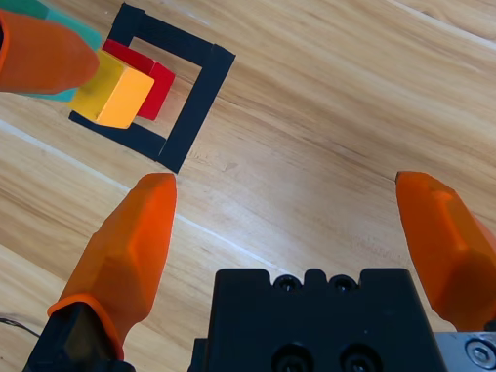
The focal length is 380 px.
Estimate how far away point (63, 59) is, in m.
0.16
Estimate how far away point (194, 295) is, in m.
0.30
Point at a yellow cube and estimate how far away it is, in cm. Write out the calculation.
Position in the image: (109, 100)
Edge pixels: (94, 122), (126, 65)
Apparent size = √((126 − 94)² + (122 − 65)²) = 65 px
True size ≈ 3.9 cm
Distance from the camera = focal length × true size / apparent size = 380 × 3.9 / 65 = 22.8 cm
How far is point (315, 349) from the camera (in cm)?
6.7
